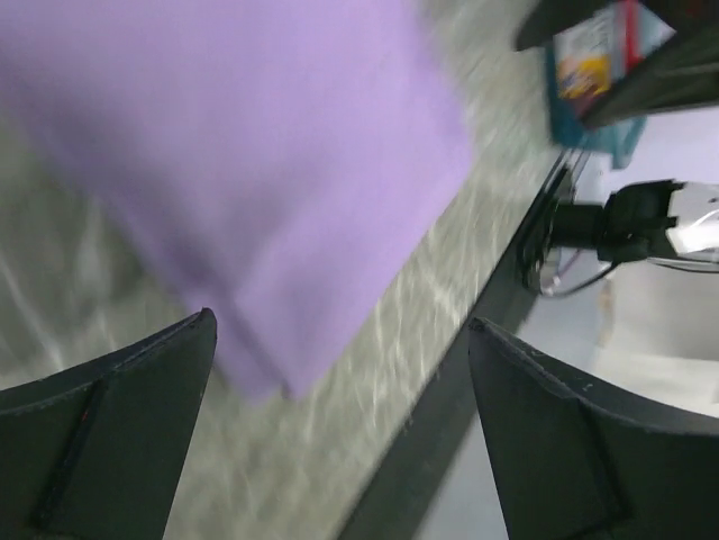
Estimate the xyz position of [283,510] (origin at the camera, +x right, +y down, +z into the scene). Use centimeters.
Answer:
(-4.7, 15.2, 27.9)

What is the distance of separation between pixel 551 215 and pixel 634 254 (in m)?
0.109

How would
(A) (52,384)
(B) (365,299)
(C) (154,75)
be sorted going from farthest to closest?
(B) (365,299)
(C) (154,75)
(A) (52,384)

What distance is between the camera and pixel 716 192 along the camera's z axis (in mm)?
454

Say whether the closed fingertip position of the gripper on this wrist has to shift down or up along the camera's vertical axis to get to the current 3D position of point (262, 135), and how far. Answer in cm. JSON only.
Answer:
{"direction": "up", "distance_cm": 8.1}

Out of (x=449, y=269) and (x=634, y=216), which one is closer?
(x=449, y=269)

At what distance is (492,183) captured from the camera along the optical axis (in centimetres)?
45.2

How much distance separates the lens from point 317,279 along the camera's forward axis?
0.239 metres

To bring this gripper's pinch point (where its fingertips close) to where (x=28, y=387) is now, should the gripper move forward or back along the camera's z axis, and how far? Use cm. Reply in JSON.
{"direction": "back", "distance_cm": 6.6}

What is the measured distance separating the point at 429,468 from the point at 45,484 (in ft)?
1.298

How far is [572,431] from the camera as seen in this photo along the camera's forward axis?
0.078 metres

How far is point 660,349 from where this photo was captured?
3.625ft

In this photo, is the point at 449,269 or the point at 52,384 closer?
the point at 52,384

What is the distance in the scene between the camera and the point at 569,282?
0.702m

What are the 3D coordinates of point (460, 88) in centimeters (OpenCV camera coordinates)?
(8.8, -15.9, 37.7)

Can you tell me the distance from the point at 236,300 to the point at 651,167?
2.629ft

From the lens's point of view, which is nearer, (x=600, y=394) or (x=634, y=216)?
(x=600, y=394)

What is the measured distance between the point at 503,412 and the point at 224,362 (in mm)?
159

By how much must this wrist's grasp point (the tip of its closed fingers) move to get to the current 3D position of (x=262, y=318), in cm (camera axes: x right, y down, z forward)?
(-4.2, 0.5, 7.0)

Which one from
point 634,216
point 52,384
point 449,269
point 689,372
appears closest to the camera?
point 52,384

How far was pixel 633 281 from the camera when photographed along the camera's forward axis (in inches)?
41.15

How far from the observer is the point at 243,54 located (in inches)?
7.45

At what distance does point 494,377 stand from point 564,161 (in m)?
0.590

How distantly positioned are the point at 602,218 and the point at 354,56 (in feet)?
1.383

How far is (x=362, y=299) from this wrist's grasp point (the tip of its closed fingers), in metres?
0.122

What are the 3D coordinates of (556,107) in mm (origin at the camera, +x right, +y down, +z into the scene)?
(247, -205, 541)

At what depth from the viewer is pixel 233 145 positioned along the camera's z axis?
0.193 meters
